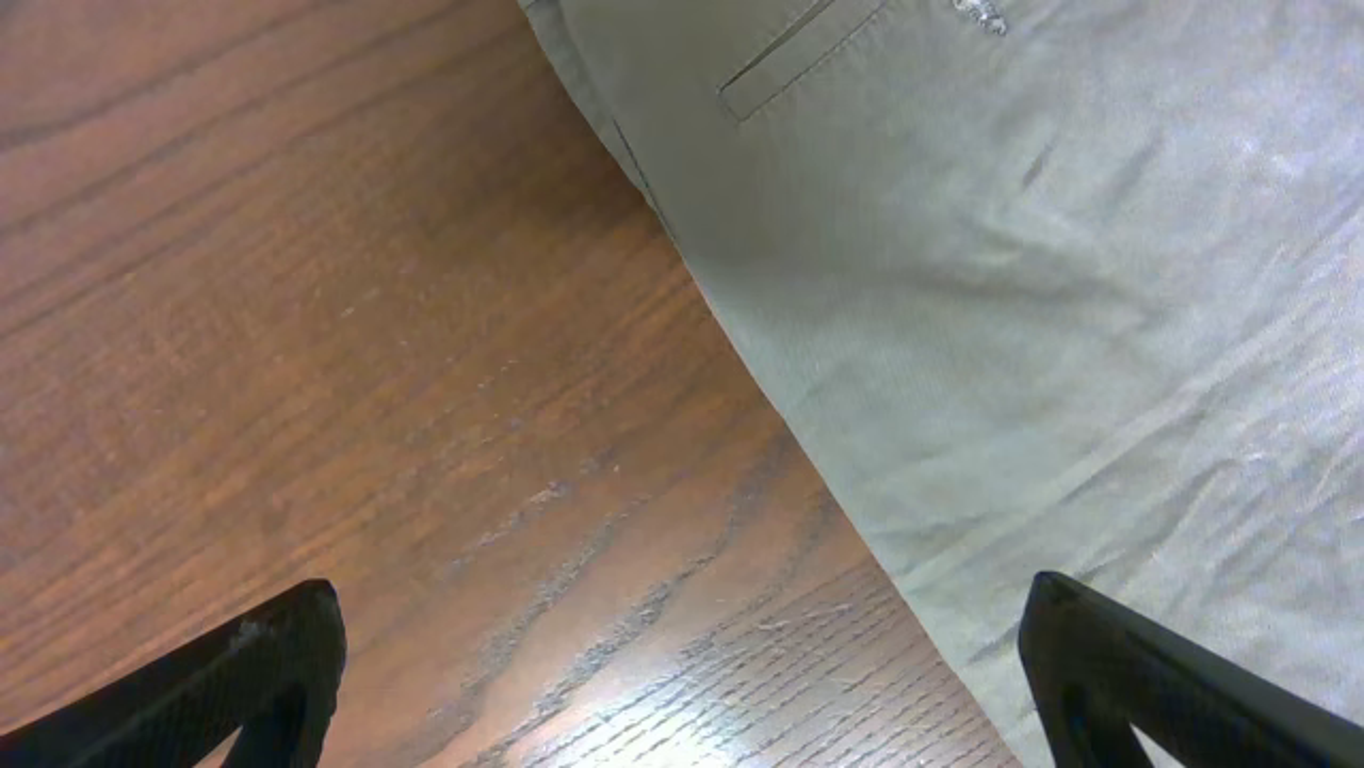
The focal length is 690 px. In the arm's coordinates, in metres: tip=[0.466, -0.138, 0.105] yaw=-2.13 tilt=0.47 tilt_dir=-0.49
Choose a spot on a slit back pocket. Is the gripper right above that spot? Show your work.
Slit back pocket: pixel (817, 43)
Going straight down, the gripper lands at: (690, 515)
Error right in the picture ≈ 0.035 m
Error up in the picture ≈ 0.131 m
Picture right, in the arm's axes = (cos(yaw), sin(yaw)) = (cos(-2.13), sin(-2.13)) = (-0.531, -0.848)
Picture up, in the arm's axes = (-sin(yaw), cos(yaw)) = (0.848, -0.531)
Move = error right × picture right + error up × picture up = 0.035 × (-0.531, -0.848) + 0.131 × (0.848, -0.531) = (0.093, -0.099) m
Target = tip + move = (0.466, -0.138) + (0.093, -0.099) = (0.559, -0.237) m
Length of the move = √(0.093² + (-0.099)²) = 0.136 m
Lined up (within 0.02 m)? 0.136 ≥ 0.02, so no
